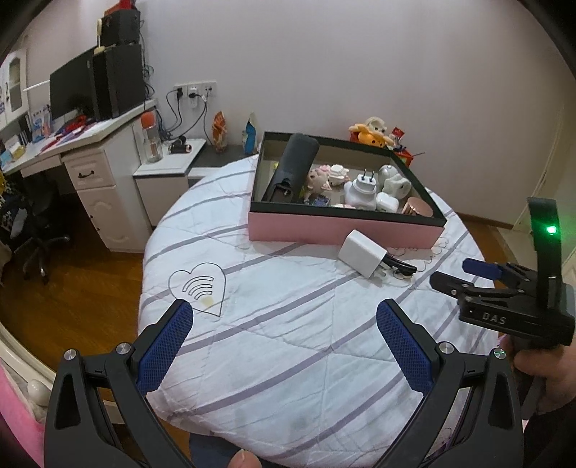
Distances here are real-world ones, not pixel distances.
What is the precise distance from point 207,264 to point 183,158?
36.63 inches

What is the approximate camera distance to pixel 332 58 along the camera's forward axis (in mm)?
843

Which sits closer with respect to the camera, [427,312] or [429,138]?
[427,312]

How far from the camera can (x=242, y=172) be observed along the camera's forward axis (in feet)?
1.269

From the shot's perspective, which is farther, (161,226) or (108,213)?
(108,213)

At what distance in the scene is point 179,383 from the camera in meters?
0.152

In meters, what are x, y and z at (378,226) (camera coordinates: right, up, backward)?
(0.120, 0.013, -0.260)

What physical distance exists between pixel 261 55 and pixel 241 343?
120.3cm

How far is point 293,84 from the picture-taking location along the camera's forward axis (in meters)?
0.956

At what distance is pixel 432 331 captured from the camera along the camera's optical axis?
0.196 metres

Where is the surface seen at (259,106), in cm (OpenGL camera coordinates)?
(-12.7, 70.3, -104.1)

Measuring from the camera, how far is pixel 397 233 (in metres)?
0.269

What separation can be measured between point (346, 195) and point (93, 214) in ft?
3.883

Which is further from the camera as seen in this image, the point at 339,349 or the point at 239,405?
the point at 339,349

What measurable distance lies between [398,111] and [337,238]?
4.010ft

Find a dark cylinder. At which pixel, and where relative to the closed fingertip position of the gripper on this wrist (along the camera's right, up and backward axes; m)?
(293, 164), offset (0.016, 0.133, -0.158)

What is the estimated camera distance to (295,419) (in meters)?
0.138

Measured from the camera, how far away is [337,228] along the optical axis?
262 mm
